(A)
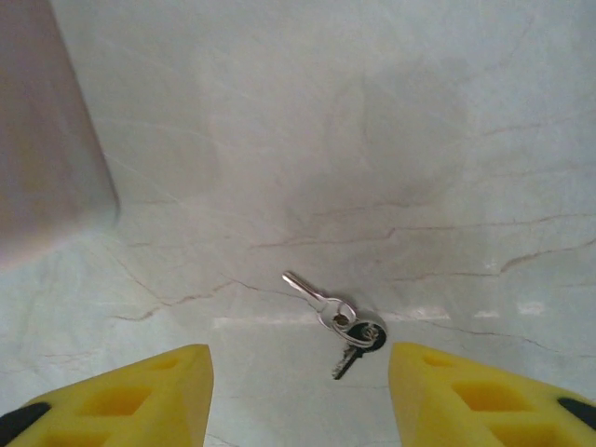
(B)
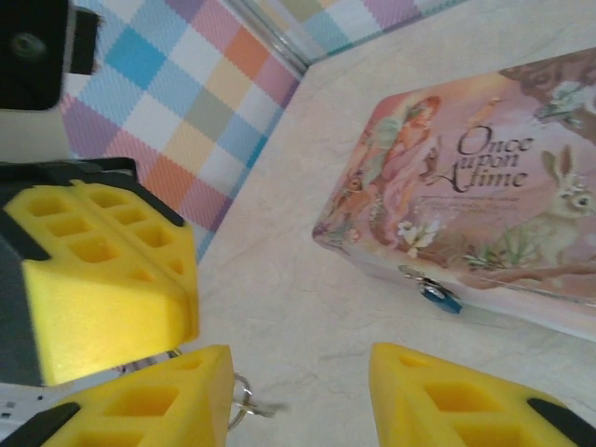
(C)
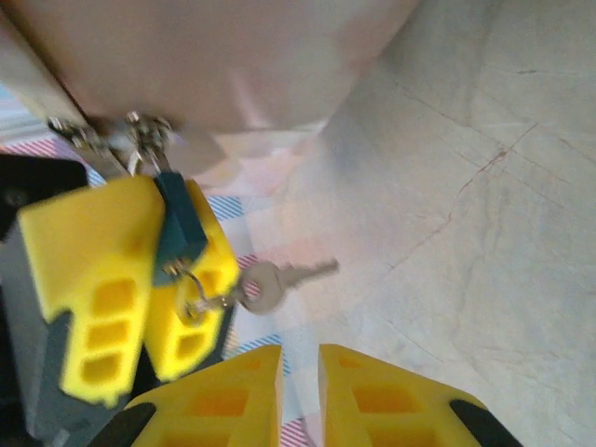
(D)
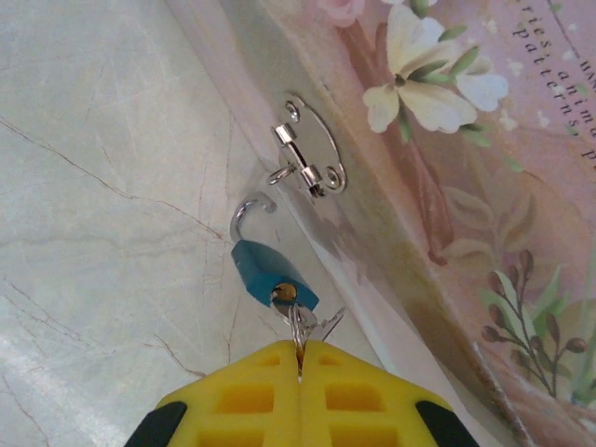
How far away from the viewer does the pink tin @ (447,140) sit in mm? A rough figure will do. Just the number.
71
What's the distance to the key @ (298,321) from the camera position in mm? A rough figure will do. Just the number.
99
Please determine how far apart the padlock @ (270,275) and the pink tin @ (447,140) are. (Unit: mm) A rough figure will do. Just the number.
64
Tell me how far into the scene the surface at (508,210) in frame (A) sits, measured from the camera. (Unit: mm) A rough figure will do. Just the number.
105
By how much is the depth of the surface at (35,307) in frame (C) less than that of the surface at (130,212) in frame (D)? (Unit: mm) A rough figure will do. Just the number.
51
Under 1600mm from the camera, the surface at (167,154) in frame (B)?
yep
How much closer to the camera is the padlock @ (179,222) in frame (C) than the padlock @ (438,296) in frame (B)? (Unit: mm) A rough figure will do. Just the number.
192
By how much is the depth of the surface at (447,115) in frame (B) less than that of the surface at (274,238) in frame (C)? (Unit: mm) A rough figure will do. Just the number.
180
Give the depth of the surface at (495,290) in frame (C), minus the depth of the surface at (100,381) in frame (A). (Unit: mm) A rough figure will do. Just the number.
54
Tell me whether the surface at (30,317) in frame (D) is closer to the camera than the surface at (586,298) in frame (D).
nope
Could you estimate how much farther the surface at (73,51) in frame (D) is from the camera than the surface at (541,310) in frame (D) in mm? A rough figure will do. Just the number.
66
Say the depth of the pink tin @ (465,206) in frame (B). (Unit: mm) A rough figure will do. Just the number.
257
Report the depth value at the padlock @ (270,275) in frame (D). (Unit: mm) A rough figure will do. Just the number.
113
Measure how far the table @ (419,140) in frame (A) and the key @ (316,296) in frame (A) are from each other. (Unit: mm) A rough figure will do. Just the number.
63
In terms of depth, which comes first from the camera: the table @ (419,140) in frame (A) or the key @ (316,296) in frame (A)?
table
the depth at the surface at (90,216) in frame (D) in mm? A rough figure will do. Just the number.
137
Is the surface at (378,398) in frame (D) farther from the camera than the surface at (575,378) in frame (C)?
nope
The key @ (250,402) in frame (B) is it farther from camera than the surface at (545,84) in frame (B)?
yep
